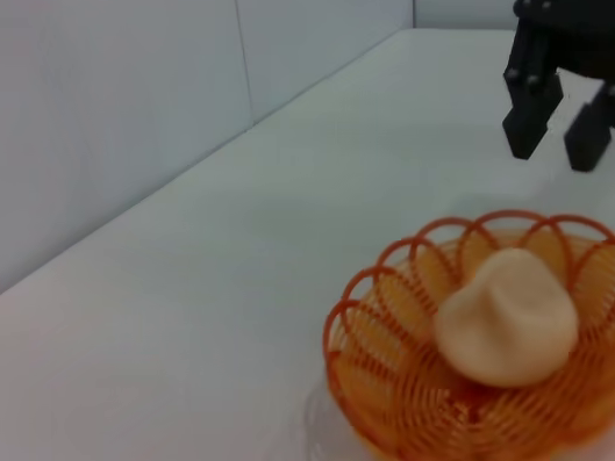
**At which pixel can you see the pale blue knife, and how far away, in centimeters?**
I don't see a pale blue knife.

**Locate a pastry and estimate the distance from the camera (centimeters).**
<506, 318>, 30.7 cm

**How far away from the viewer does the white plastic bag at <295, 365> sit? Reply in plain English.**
I don't see the white plastic bag anywhere in the frame.

**depth of the point at <593, 252>
Reply in plain English.**
Approximately 35.7 cm.

